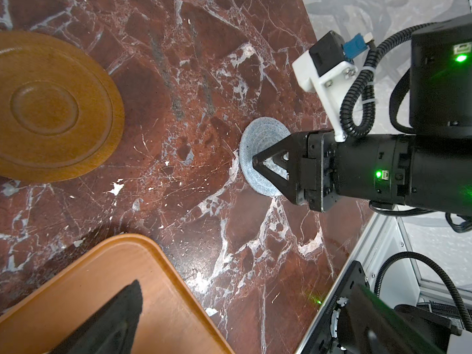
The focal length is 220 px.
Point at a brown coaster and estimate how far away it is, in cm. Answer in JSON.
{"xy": [26, 101], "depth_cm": 17.0}
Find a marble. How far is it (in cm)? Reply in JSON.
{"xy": [196, 41], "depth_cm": 26.4}
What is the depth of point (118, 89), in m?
0.212
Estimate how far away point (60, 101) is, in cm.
18.1
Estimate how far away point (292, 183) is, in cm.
22.2
